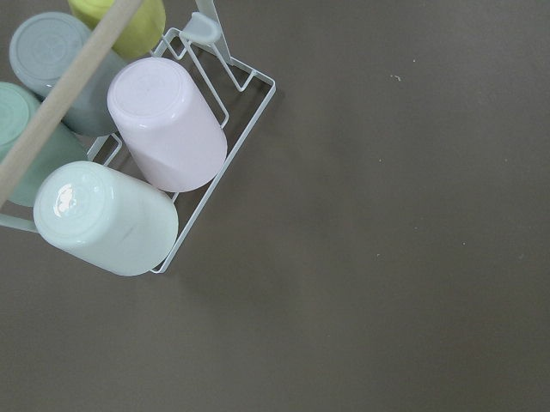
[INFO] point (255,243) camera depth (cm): 38.7
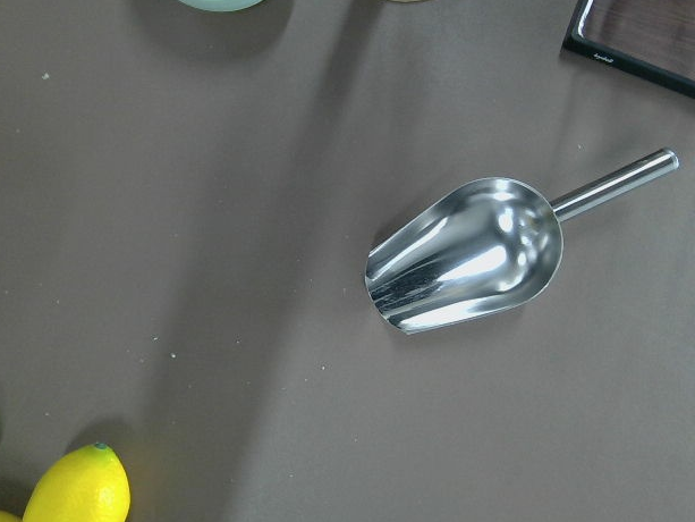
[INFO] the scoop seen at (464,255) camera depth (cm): 39.5
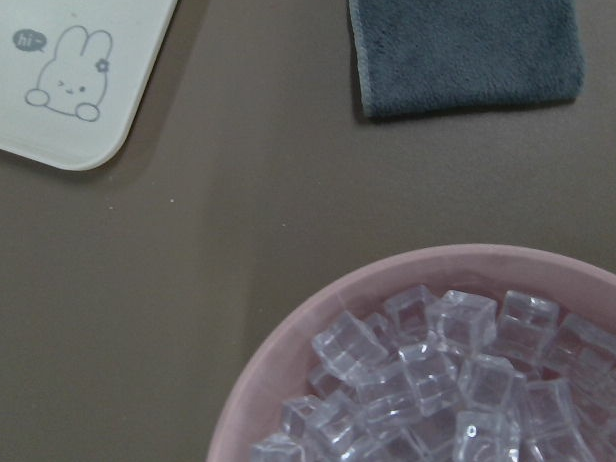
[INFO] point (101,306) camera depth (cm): 29.3
